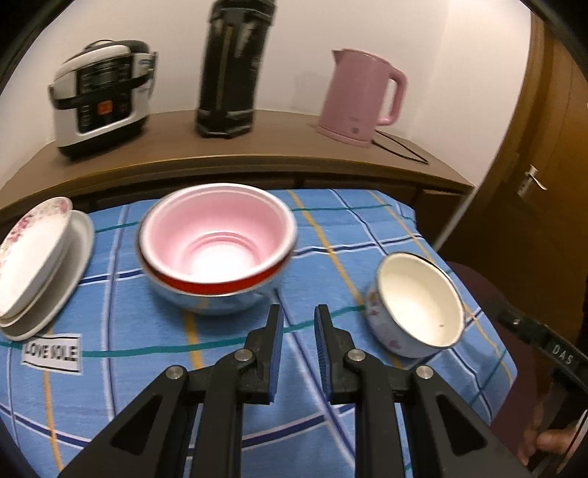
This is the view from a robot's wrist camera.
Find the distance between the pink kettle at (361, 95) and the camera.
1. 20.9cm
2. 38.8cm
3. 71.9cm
2. 38.8cm
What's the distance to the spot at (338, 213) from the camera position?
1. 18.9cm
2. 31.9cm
2. 31.9cm
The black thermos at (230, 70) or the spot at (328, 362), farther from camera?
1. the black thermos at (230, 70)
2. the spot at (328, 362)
1. the black thermos at (230, 70)
